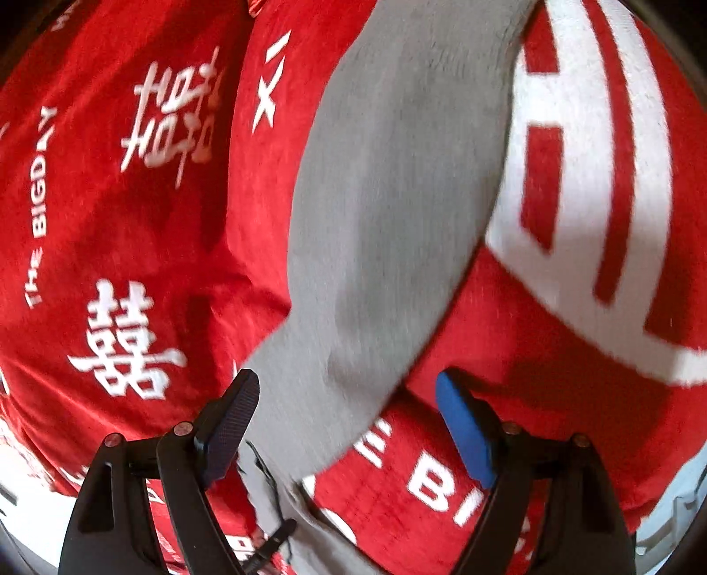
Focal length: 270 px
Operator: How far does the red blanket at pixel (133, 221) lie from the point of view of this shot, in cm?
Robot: 22.4 cm
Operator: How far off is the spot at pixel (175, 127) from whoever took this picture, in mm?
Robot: 211 mm
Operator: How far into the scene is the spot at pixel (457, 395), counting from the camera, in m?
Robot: 0.092 m
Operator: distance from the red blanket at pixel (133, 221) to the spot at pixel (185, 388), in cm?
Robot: 23.9 cm
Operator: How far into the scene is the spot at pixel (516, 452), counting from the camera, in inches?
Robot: 2.3 in
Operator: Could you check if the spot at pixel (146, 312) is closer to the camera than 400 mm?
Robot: Yes
